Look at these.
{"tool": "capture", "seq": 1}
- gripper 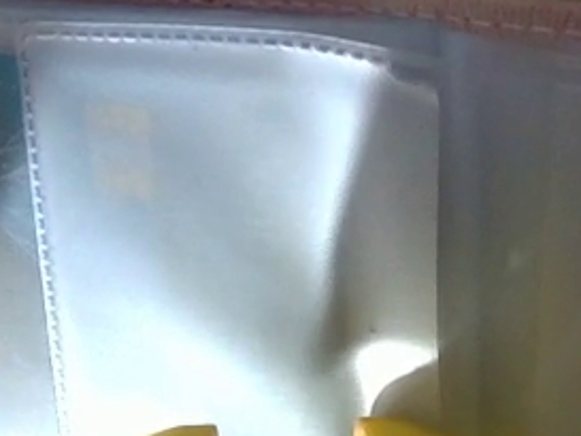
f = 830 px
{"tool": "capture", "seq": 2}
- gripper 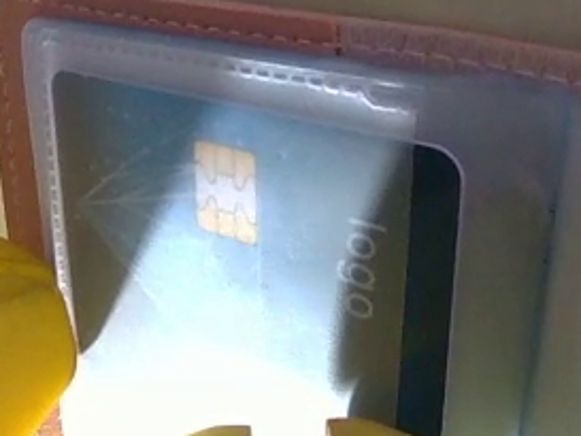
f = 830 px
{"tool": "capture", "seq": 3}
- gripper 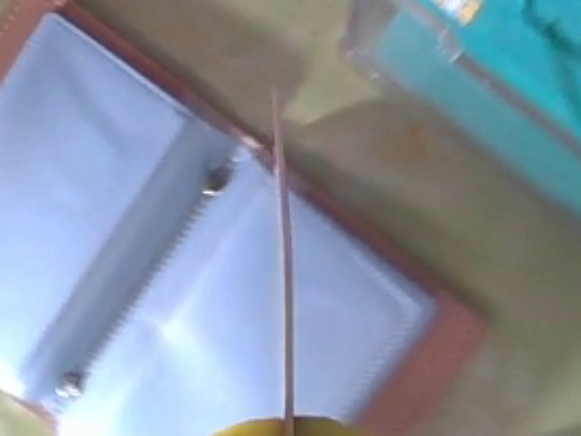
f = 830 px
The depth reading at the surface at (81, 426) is 233 millimetres.
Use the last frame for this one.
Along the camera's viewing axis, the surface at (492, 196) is 211 millimetres out.
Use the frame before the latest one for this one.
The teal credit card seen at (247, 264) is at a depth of 102 millimetres.
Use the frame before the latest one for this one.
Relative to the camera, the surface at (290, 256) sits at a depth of 98 millimetres.
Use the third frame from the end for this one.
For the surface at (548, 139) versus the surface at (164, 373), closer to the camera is the surface at (548, 139).
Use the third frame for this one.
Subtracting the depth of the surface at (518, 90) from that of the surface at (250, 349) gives 30 millimetres.
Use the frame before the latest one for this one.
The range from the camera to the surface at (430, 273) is 88 millimetres.
